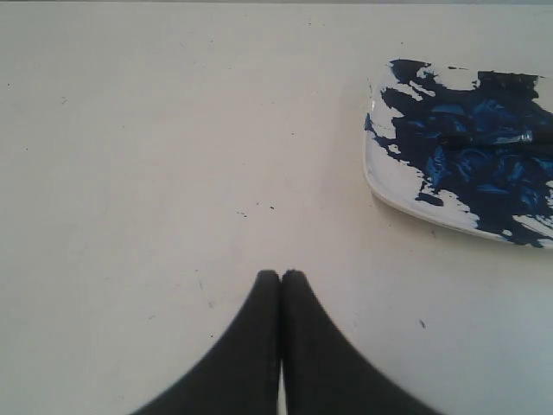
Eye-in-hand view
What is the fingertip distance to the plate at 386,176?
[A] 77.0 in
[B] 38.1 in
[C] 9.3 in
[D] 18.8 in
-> C
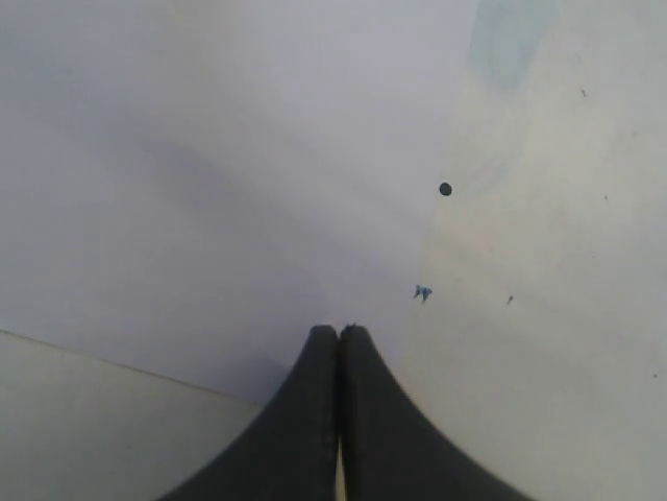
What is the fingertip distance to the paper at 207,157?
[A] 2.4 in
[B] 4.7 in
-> A
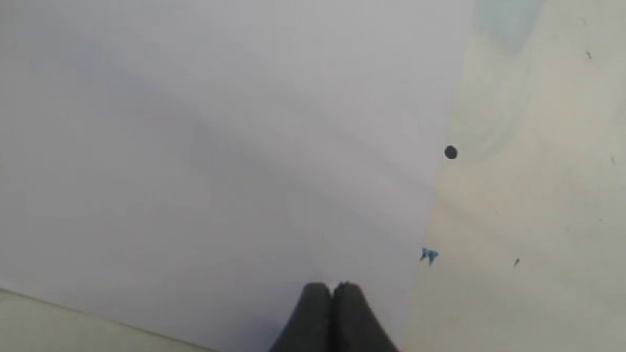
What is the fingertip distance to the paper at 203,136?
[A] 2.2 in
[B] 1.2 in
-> A
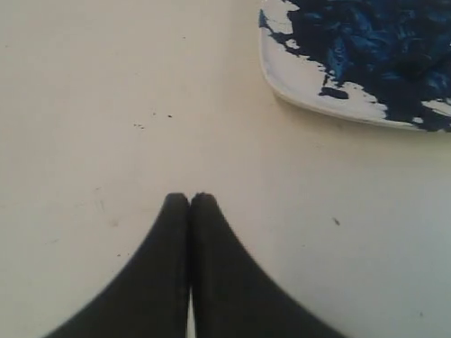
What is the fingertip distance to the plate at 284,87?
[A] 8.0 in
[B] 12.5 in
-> A
